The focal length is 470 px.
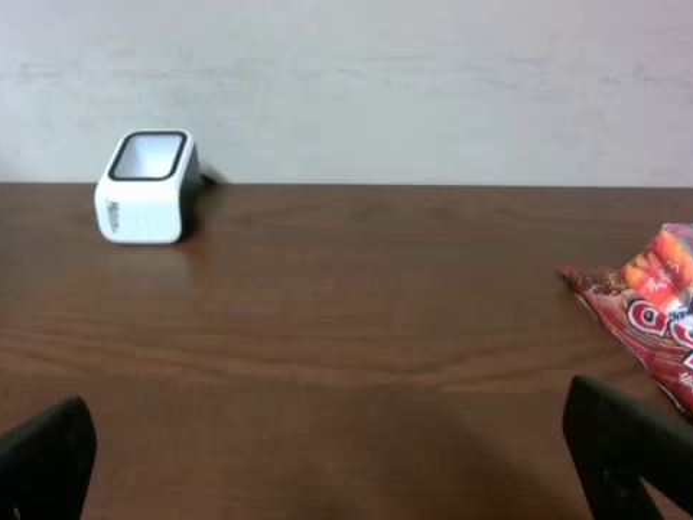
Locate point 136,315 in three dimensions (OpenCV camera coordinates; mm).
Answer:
(-175, 46, 379)

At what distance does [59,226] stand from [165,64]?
0.22 meters

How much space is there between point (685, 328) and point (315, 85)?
0.42 m

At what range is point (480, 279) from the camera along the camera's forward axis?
0.44 meters

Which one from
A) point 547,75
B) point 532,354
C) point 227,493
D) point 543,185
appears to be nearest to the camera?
point 227,493

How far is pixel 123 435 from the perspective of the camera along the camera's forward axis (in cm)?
28.2

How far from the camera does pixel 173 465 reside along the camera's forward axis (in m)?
0.27

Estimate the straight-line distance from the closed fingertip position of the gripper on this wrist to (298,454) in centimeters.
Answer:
20.0

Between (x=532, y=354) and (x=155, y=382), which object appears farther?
(x=532, y=354)

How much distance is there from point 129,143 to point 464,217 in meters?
0.38

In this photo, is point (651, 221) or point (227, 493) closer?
point (227, 493)

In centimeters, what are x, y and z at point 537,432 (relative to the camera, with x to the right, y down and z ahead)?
(11.7, 10.6, 29.5)

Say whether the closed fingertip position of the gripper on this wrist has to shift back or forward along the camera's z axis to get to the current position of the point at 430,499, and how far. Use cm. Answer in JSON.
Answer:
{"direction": "forward", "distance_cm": 16.1}

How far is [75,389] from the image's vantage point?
0.31m

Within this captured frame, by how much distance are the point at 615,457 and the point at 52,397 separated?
0.34 meters

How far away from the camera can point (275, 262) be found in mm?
453

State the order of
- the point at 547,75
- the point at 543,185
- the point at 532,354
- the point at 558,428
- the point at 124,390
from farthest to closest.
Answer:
the point at 543,185, the point at 547,75, the point at 532,354, the point at 124,390, the point at 558,428

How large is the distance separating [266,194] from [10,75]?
34.0cm

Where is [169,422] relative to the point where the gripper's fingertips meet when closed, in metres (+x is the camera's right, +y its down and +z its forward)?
(-0.106, 0.069, 0.197)

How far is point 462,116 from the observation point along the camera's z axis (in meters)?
0.55

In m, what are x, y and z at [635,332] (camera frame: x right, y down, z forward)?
(0.211, 0.053, 0.354)

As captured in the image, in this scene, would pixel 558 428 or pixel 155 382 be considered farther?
pixel 155 382

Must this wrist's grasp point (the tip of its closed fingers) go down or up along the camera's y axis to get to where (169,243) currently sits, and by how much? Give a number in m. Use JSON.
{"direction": "up", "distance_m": 0.052}

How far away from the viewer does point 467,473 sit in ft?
0.89

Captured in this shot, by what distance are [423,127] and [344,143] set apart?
0.314 ft

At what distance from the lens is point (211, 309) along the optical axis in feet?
1.28

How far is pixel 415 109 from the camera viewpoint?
546 mm
